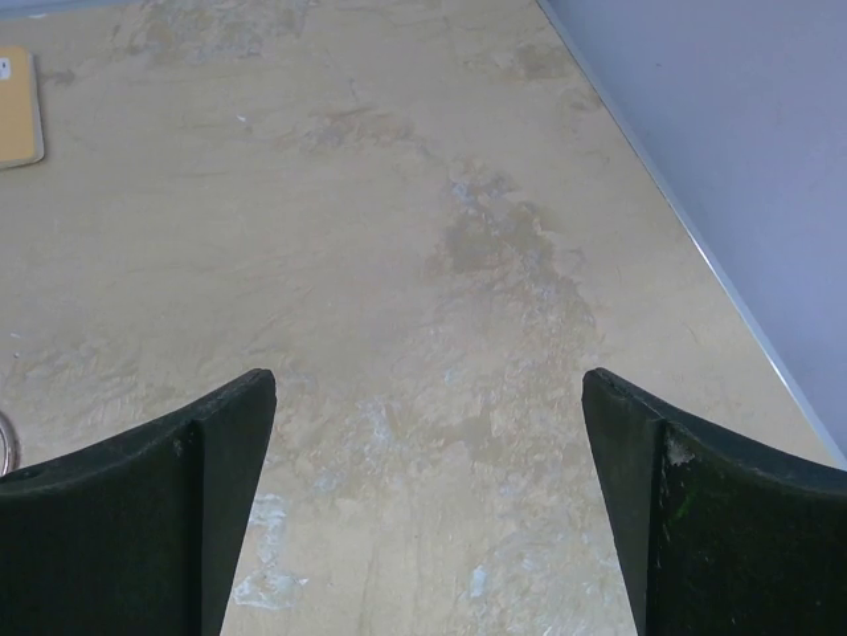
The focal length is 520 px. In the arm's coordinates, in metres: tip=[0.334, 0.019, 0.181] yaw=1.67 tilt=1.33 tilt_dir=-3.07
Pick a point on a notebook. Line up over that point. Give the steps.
Notebook: pixel (21, 142)
Going straight down, the gripper lands at: (403, 474)
Offset right in the image ≈ -0.261 m
Offset up in the image ≈ 0.211 m
Image right, in the arm's axes = (cos(yaw), sin(yaw)) = (cos(1.67), sin(1.67)) = (-0.099, 0.995)
Image up, in the arm's axes = (-sin(yaw), cos(yaw)) = (-0.995, -0.099)
Move = offset right × image right + offset up × image up = -0.261 × (-0.099, 0.995) + 0.211 × (-0.995, -0.099) = (-0.184, -0.281) m
New position = tip + move = (0.334, 0.019) + (-0.184, -0.281) = (0.150, -0.262) m
Distance to move = √((-0.184)² + (-0.281)²) = 0.336 m
Lined up before moving (within 0.02 m)? 0.336 ≥ 0.02, so no
